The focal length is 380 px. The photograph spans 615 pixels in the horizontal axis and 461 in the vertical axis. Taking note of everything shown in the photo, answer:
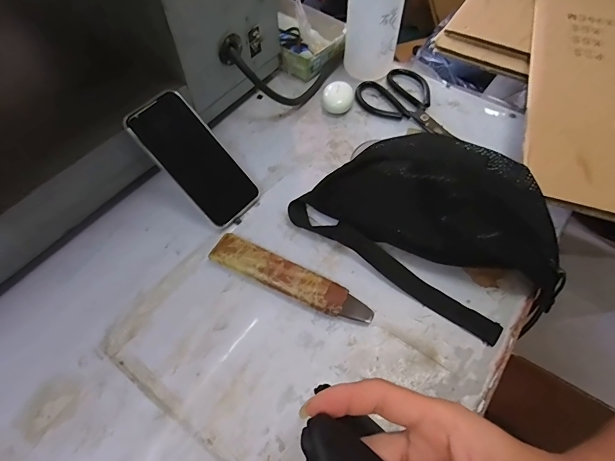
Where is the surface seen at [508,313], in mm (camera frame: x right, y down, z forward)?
(211, 88, 396)

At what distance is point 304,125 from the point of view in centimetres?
56.4

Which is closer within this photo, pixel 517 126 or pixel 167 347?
pixel 167 347

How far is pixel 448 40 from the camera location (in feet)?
2.01

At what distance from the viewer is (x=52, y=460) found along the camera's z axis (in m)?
0.33

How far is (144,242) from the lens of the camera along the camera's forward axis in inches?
17.85

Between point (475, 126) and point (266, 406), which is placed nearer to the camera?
point (266, 406)

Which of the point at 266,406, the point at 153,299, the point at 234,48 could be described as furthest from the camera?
the point at 234,48

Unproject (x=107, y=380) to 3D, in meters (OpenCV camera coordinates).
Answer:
(-0.195, 0.147, 0.369)

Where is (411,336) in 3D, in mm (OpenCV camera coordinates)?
(106, 108, 383)

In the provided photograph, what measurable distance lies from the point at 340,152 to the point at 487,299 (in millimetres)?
266

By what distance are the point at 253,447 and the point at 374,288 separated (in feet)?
0.64

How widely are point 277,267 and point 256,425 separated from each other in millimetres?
154

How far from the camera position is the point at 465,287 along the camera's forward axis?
1.349ft

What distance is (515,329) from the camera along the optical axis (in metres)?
0.39

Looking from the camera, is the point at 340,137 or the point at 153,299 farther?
the point at 340,137

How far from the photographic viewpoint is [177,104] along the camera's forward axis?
44.6 cm

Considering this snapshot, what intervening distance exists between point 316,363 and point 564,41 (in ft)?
1.95

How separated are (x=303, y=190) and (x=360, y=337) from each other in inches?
8.01

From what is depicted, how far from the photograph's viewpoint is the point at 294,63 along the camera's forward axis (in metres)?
0.60

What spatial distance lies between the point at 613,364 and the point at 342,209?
71.9 centimetres

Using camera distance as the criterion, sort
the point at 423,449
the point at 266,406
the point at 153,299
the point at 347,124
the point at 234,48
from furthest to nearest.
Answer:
the point at 347,124
the point at 234,48
the point at 153,299
the point at 266,406
the point at 423,449

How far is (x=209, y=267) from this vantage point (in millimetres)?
434
